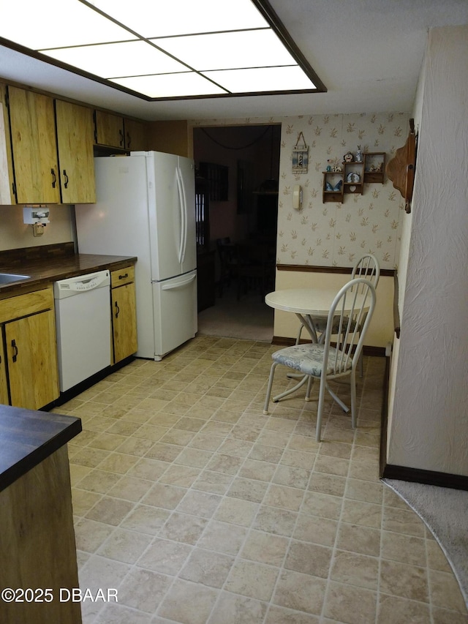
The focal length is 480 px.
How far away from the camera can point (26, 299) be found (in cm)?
294

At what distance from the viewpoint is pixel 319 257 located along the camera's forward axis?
4.59 meters

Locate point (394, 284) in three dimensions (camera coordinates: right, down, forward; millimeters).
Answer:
(1410, -238, 4215)

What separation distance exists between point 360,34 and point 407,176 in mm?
694

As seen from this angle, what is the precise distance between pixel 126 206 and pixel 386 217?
230cm

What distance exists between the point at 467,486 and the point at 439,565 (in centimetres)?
60

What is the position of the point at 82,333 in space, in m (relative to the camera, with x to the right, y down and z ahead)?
(-1.10, 0.16, 3.50)

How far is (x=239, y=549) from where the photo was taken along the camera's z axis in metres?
2.02

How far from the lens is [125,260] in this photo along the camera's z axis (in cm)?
396

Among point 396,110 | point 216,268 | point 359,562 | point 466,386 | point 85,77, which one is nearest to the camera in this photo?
point 359,562

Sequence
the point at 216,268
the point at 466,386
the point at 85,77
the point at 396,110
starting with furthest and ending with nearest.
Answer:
the point at 216,268 > the point at 396,110 > the point at 85,77 > the point at 466,386

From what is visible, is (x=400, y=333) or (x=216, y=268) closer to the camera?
(x=400, y=333)

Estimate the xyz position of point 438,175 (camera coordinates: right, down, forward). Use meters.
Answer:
(0.93, -0.62, 2.17)

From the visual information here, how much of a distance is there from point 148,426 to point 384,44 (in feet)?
8.27

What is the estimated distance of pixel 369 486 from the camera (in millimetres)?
2453

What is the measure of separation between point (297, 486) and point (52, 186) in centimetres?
268

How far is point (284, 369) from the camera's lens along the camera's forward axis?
4.09 m

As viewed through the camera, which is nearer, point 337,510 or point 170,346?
point 337,510

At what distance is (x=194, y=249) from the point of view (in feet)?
15.6

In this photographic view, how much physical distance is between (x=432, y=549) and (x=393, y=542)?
16cm

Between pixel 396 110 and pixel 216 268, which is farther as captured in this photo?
pixel 216 268

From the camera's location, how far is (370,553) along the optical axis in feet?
6.53

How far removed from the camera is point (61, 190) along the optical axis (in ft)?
11.9
